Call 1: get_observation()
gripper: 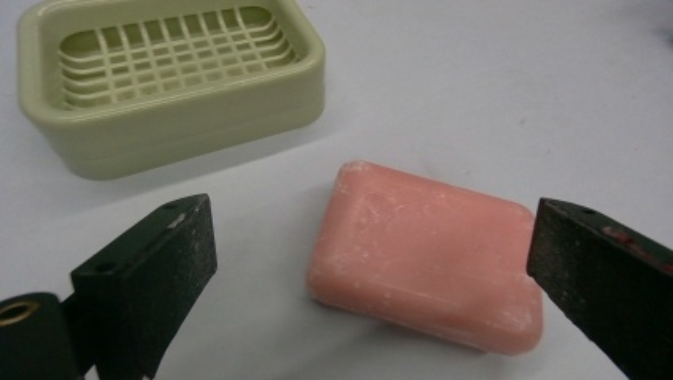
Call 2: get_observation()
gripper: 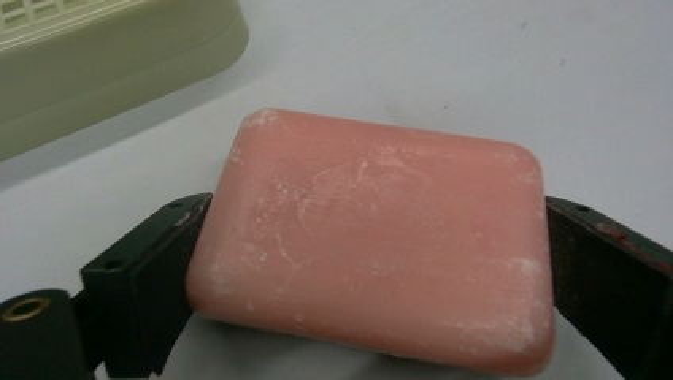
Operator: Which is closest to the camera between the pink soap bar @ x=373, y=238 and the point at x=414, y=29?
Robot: the pink soap bar @ x=373, y=238
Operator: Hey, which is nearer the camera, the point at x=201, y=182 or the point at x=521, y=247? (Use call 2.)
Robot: the point at x=521, y=247
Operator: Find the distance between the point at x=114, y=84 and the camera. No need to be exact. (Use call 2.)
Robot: 11 centimeters
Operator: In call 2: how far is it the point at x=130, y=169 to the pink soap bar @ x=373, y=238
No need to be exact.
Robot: 9 centimeters
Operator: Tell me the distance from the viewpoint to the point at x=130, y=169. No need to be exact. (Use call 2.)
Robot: 11 centimeters
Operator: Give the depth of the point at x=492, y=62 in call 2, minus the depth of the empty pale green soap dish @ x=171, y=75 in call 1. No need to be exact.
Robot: -4 centimeters
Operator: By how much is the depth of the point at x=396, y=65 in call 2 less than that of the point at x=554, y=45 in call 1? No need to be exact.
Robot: 11 centimeters
